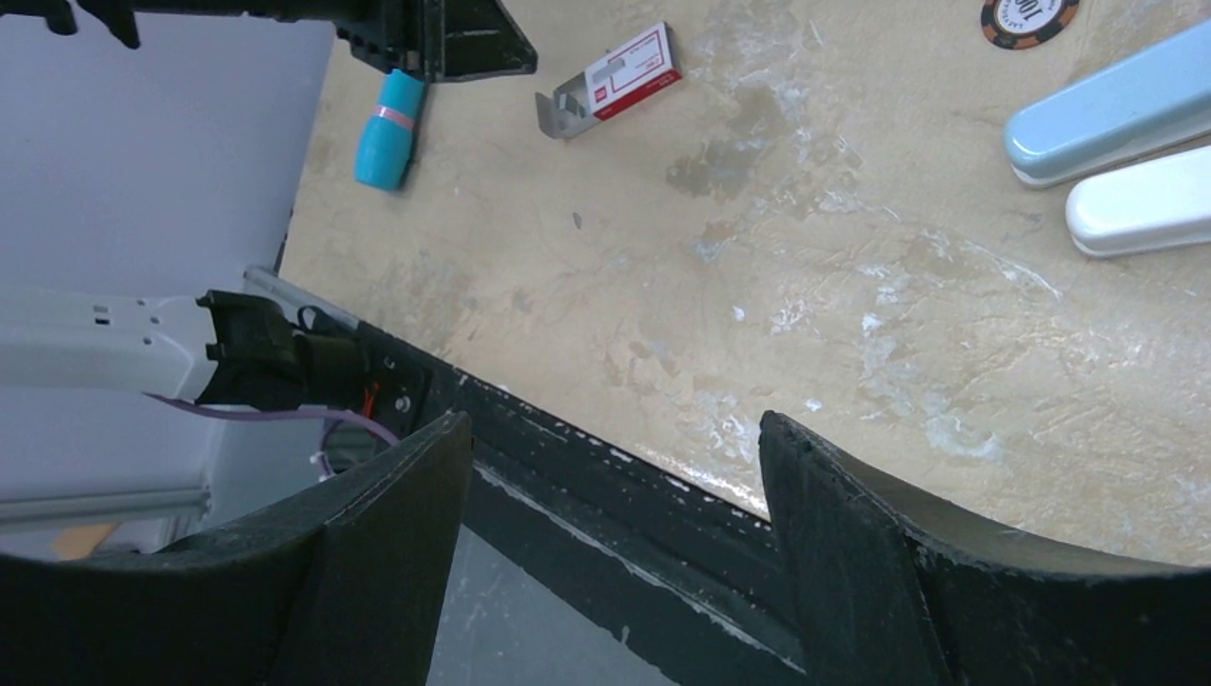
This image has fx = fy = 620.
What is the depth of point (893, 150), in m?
0.33
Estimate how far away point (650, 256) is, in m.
0.41
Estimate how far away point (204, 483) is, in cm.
78.0
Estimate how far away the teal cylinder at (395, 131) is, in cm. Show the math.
Actual span: about 4.1 cm
Endpoints: (367, 123), (413, 137)
Apparent span = sqrt((413 - 367)^2 + (137 - 123)^2) = 48 px
Distance from the camera = focal length * actual span / apparent span = 620 * 4.1 / 48 = 53.0 cm
